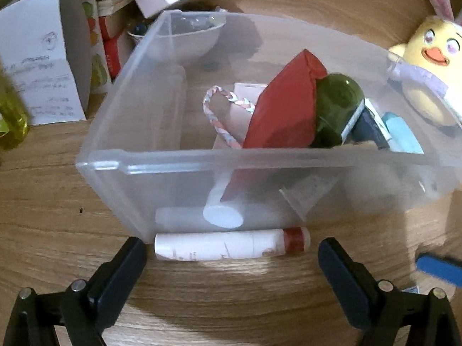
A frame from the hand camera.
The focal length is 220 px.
**Width of the white tube please.**
approximately 1.5 centimetres

**depth of the white tube**
approximately 10.9 centimetres

